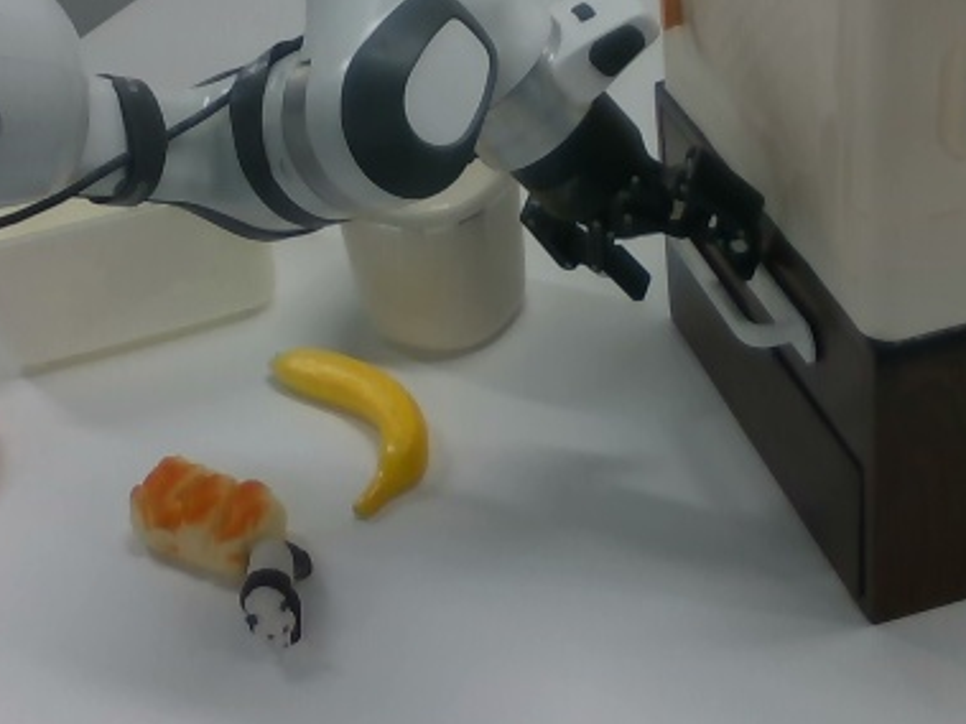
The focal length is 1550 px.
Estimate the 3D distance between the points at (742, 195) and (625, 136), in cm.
7.9
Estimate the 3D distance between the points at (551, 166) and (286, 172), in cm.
16.7
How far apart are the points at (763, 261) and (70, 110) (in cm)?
47.0
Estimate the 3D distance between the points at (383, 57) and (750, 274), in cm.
30.4
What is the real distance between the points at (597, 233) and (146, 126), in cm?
29.6
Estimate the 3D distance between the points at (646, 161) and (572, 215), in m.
0.054
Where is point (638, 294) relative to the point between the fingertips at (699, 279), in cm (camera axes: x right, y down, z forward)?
-3.7, 1.0, 2.4
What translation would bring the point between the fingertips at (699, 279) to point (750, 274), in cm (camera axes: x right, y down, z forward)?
2.4, -0.4, -4.4
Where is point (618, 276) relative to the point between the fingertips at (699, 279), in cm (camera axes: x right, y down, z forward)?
-5.1, -0.2, 1.2
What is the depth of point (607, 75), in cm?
87.0
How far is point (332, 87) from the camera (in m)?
0.765
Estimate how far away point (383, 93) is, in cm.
76.0
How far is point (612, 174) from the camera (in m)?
0.898
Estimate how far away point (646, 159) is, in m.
0.913
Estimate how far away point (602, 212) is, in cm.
94.9
